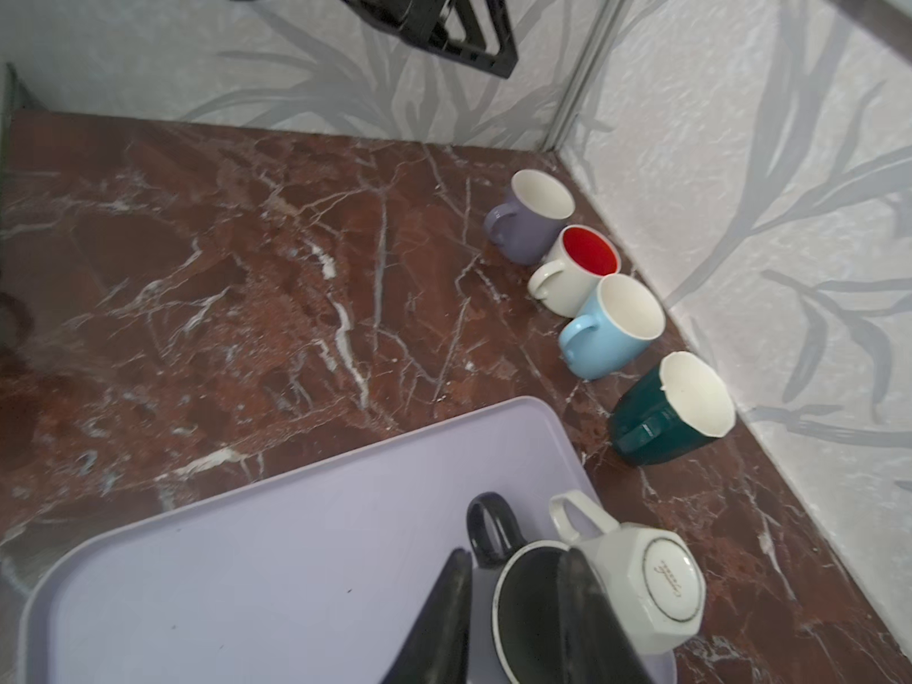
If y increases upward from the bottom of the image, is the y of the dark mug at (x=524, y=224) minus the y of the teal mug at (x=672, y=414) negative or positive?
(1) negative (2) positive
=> (2) positive
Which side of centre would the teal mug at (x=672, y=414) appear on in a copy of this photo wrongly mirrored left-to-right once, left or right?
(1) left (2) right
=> (1) left
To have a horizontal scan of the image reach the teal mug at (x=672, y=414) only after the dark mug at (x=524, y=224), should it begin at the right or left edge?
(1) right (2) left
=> (2) left
